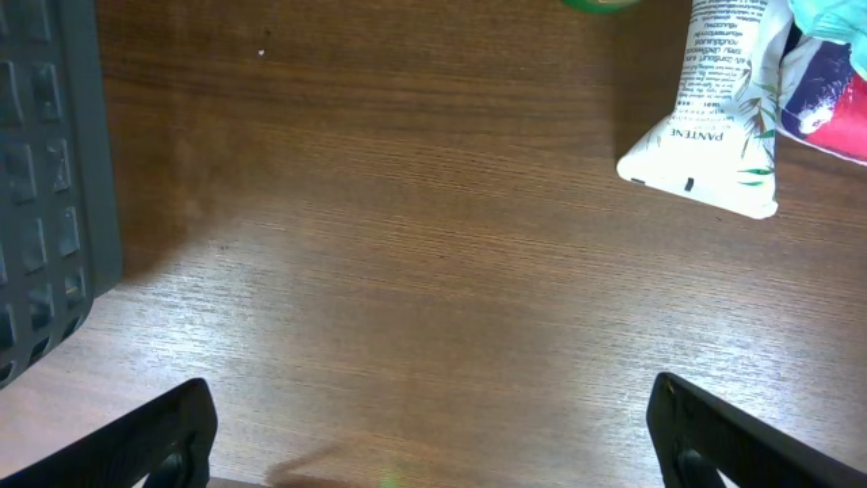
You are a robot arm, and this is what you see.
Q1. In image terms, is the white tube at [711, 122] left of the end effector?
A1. No.

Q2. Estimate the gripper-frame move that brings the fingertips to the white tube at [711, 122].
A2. 4.9 inches right, 1.4 inches up and 5.0 inches forward.

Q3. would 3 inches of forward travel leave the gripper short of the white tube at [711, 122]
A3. Yes.

